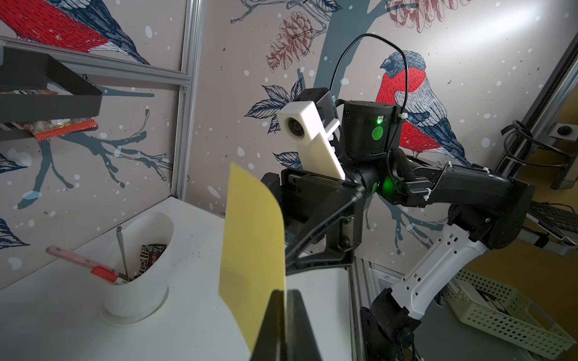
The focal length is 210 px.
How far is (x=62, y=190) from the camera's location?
20.08 inches

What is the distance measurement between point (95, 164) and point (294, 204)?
61.5 cm

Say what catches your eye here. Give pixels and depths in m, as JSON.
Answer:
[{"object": "wall", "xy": [524, 33], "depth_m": 0.537}]

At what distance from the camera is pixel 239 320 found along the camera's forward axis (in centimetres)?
14.4

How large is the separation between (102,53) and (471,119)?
38.28 inches

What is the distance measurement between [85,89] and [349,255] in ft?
1.55

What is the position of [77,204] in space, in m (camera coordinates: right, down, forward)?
(-0.540, 0.057, 0.549)

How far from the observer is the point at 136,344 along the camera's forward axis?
40.3cm

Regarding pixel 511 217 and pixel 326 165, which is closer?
pixel 326 165

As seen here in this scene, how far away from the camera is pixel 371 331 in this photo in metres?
0.54

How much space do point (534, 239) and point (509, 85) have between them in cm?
42.3

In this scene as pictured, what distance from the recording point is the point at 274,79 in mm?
692

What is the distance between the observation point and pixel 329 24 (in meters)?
0.62

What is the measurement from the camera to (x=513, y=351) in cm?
63.6

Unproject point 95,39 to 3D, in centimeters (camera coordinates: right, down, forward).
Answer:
(-42.5, -29.1, 46.8)

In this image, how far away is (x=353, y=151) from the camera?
0.27 m

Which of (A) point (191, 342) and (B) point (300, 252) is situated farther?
(A) point (191, 342)

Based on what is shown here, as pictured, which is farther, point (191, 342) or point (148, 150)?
point (148, 150)
